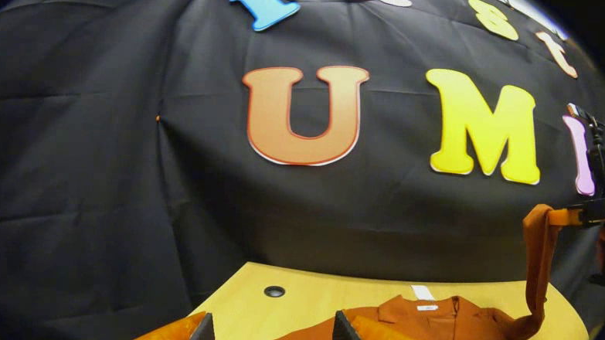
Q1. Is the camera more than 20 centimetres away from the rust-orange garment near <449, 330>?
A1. yes

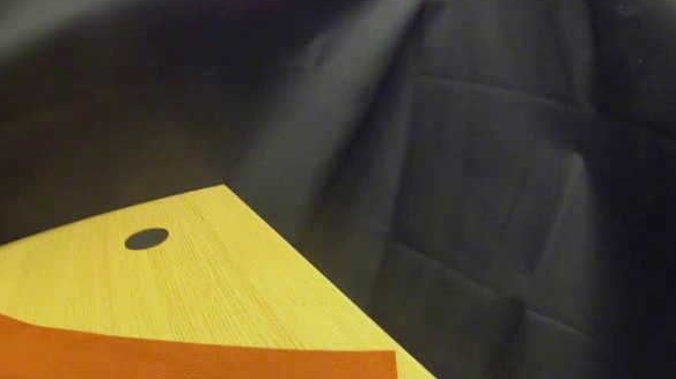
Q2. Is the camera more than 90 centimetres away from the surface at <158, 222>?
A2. no

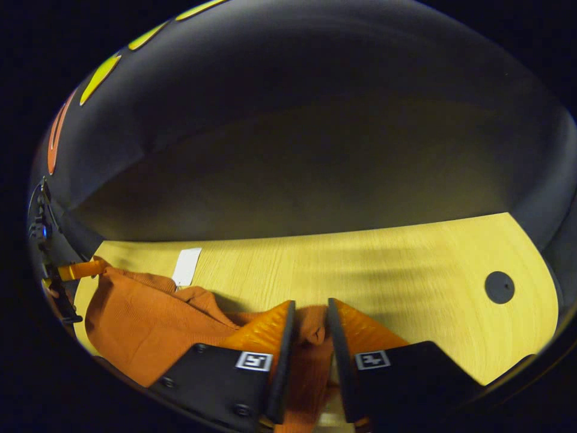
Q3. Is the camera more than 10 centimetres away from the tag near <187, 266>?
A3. yes

